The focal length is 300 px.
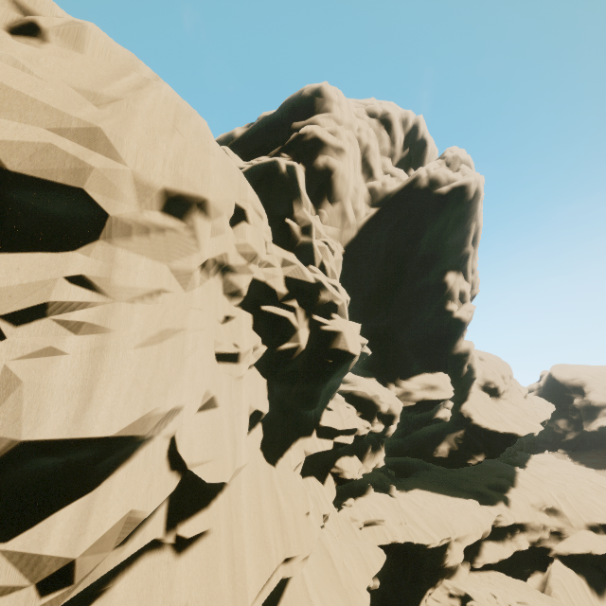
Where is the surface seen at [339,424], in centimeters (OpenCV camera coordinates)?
(208, 693, 1725)

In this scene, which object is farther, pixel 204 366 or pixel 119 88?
pixel 204 366

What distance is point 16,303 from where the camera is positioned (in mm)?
4238

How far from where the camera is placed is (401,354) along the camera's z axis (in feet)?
93.6

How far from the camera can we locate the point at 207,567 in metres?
6.95

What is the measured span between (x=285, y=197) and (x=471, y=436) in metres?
30.7

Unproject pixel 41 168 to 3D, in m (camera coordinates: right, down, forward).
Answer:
(-3.73, -1.92, 4.31)

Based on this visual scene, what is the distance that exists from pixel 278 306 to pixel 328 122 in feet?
58.1

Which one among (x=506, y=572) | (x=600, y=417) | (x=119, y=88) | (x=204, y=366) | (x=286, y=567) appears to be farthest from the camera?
(x=600, y=417)

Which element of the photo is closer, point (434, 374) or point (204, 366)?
point (204, 366)

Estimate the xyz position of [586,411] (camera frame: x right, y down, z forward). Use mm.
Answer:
(66627, 25472, 71188)

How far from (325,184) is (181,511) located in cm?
2000

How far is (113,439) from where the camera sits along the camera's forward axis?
15.7 feet

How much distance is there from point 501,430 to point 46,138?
123ft

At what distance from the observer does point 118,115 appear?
580 cm

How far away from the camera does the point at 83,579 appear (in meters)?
4.77

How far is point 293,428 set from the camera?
1451cm

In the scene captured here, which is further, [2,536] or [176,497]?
[176,497]

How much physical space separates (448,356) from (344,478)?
19.4 m

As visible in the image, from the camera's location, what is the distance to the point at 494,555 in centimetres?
2350

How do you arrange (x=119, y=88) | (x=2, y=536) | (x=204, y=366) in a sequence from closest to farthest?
(x=2, y=536) < (x=119, y=88) < (x=204, y=366)

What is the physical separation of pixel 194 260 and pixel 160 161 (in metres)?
2.73

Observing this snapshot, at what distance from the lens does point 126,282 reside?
5.85 m
